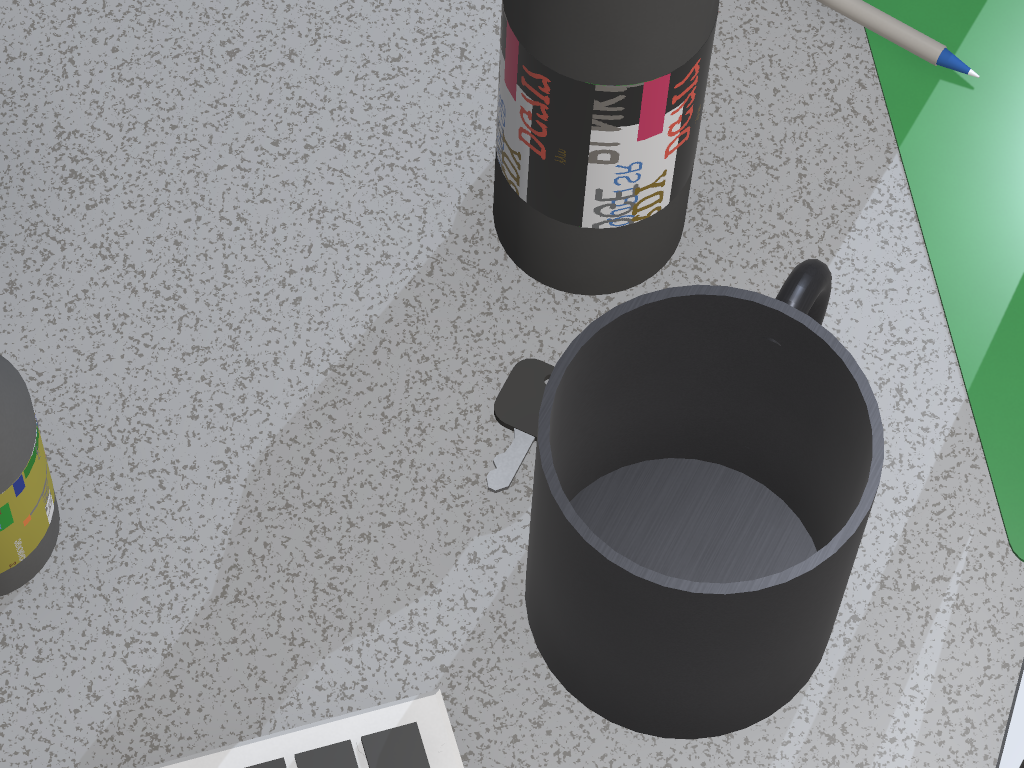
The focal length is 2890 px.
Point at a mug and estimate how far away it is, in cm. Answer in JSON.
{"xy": [699, 492], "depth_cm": 85.2}
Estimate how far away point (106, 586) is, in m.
0.837
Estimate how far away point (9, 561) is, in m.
0.818
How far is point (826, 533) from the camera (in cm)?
82.9
